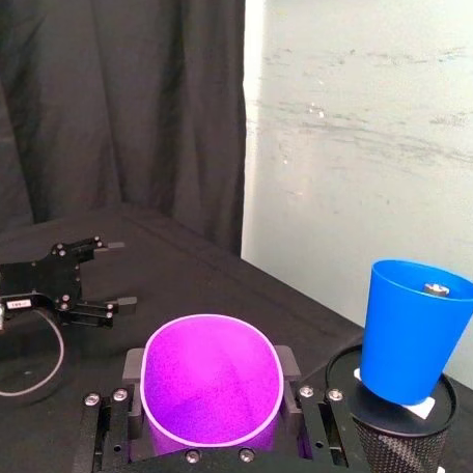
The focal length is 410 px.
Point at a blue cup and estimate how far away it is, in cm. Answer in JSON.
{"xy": [413, 331], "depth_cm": 24.4}
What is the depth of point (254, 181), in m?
1.013
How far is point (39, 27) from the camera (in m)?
0.715
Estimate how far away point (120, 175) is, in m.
0.899
